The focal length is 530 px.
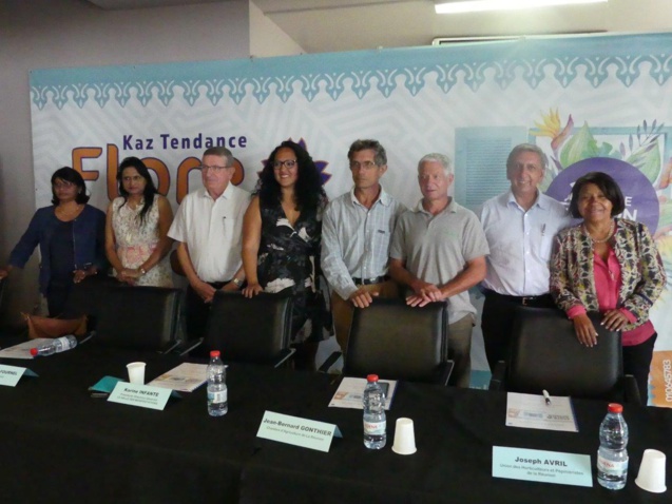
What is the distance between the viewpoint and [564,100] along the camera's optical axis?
2830mm

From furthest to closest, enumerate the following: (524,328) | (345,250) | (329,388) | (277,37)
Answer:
1. (277,37)
2. (345,250)
3. (524,328)
4. (329,388)

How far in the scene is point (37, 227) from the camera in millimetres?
3564

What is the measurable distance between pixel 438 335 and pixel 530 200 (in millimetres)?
873

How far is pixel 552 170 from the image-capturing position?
2887mm

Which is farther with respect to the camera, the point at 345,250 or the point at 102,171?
the point at 102,171

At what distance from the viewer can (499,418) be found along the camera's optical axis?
5.26ft

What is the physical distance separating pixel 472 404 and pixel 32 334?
6.92 ft

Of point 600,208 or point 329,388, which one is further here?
point 600,208

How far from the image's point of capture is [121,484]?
1.51 metres

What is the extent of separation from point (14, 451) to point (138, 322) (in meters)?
1.03

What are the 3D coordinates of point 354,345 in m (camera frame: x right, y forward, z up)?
(0.08, 2.36, -0.41)

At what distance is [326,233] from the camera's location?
8.93 feet

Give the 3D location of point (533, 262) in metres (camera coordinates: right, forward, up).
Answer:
(0.94, 2.55, -0.05)

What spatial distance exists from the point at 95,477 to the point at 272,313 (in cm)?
111

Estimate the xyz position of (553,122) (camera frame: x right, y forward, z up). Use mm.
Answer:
(1160, 2854, 690)

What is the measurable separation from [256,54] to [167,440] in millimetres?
3047

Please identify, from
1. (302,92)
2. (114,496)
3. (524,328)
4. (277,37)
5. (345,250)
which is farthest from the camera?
(277,37)

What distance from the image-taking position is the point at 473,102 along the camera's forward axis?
2.95m

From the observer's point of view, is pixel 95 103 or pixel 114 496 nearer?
pixel 114 496

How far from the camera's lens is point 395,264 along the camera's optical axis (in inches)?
106

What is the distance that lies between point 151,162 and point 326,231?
5.08ft

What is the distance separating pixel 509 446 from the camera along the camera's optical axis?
4.67 feet
